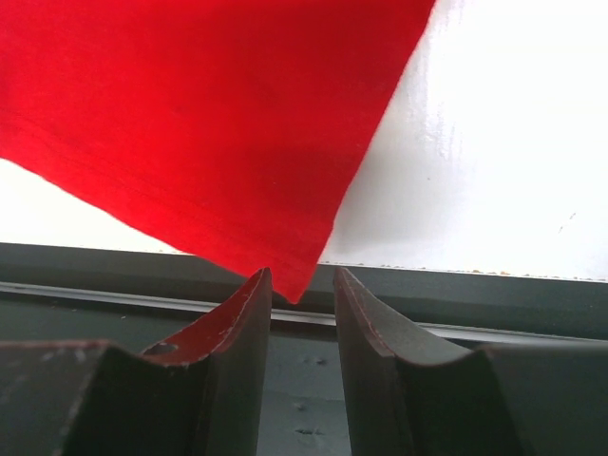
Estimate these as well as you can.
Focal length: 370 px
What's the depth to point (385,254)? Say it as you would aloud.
Six inches
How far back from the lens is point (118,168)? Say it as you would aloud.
Six inches
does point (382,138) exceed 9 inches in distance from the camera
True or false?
False
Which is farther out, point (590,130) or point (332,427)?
Point (332,427)
